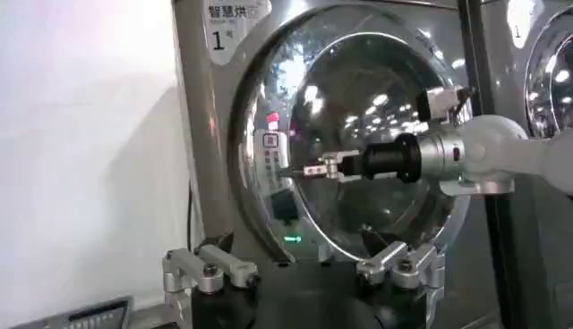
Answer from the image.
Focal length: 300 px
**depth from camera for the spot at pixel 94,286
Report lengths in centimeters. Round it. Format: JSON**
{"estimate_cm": 107}

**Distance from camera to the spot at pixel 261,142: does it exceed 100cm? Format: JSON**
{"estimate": false}

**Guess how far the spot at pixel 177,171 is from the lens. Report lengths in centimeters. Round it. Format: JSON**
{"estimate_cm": 121}

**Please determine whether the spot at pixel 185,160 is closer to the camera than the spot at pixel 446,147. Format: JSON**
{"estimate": false}

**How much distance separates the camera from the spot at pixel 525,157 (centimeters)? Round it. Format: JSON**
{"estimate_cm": 35}

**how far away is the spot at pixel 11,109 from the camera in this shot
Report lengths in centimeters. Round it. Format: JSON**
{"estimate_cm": 105}

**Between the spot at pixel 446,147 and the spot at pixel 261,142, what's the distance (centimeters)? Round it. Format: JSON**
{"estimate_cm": 27}

